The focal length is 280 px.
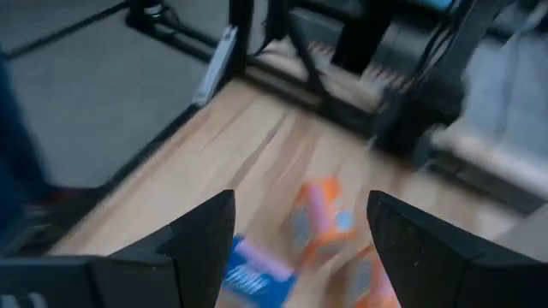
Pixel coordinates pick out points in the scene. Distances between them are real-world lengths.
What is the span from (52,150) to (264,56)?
44.85 inches

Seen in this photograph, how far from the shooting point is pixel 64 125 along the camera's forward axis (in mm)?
1291

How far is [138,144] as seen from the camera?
1.302 meters

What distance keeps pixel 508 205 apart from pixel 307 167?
0.382m

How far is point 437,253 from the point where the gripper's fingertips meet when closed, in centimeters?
5.1

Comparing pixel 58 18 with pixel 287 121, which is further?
pixel 58 18

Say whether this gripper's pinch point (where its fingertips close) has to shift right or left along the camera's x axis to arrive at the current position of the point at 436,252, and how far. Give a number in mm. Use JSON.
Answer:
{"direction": "right", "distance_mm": 28}

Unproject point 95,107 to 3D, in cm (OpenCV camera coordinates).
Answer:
(-91.7, -24.1, 138.6)

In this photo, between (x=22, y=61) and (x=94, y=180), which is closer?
(x=94, y=180)

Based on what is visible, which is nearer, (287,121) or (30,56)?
(287,121)

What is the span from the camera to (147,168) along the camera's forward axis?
418 mm

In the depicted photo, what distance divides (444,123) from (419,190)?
0.123 m

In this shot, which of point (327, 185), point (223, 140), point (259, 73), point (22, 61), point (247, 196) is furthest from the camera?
point (22, 61)

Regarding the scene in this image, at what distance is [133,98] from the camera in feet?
4.811

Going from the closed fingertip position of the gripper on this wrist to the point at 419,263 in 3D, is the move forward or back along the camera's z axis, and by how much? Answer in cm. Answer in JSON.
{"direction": "back", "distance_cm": 3.5}

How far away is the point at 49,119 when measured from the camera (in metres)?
1.295

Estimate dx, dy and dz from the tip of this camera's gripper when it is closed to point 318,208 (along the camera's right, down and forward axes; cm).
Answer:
(3.4, 3.8, 18.4)

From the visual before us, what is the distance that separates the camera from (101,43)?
1707mm

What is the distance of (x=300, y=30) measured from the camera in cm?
49.0

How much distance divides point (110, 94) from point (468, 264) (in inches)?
67.35

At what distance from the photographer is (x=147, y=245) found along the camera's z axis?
2.44 inches

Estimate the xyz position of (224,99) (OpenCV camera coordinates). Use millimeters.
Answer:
(-101, -106, 532)

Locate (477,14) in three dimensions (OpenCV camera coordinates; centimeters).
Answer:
(28.9, -20.2, 39.6)

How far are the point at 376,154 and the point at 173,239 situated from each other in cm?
50.2

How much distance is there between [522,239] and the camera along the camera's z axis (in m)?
0.394

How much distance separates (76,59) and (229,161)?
5.431 feet

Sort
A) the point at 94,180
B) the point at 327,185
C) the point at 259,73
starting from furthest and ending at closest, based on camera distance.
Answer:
the point at 94,180 > the point at 259,73 > the point at 327,185
